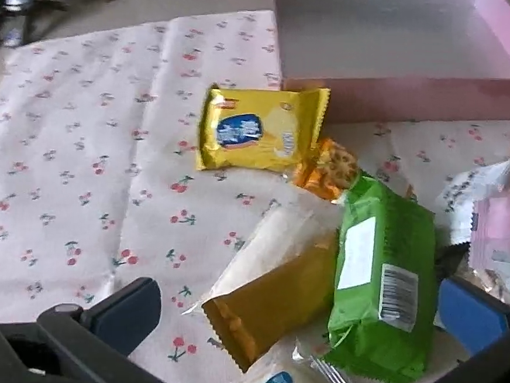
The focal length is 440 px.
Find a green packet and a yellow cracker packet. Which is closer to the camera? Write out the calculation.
Green packet: at (385, 282), depth ≈ 20.3 cm
Yellow cracker packet: at (245, 126), depth ≈ 29.9 cm
Compare the depths: 20.3 < 29.9
Closer: green packet
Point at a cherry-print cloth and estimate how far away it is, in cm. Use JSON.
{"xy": [76, 192], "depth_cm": 29.9}
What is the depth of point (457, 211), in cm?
25.0
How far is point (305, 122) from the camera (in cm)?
30.0
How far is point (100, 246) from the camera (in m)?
0.270
